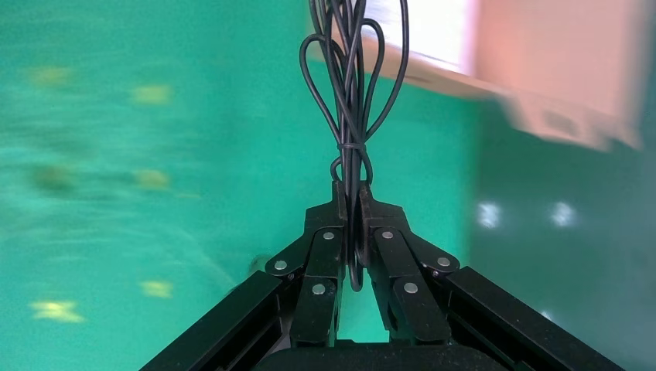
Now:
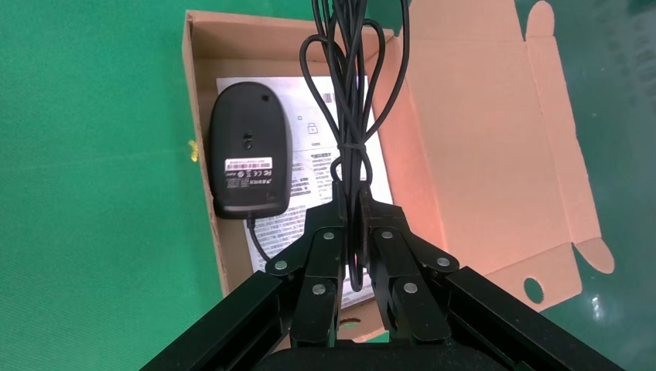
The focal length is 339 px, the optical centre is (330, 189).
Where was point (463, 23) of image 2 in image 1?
out of view
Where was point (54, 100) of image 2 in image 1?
out of view
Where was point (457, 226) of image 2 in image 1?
[630, 62]
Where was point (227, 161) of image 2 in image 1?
out of view
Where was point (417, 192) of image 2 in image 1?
[603, 18]
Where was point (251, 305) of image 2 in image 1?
on the gripper
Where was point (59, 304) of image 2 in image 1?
out of view
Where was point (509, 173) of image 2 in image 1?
out of view
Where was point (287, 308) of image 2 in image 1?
on the gripper
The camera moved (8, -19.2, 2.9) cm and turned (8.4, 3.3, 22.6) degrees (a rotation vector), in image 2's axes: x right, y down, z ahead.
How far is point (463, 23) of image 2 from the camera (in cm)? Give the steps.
Same point in image 1: out of view, so can't triangulate
Depth by eye ≈ 33.2 cm
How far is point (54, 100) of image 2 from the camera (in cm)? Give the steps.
Same point in image 1: out of view, so can't triangulate
Depth by eye ≈ 22.3 cm
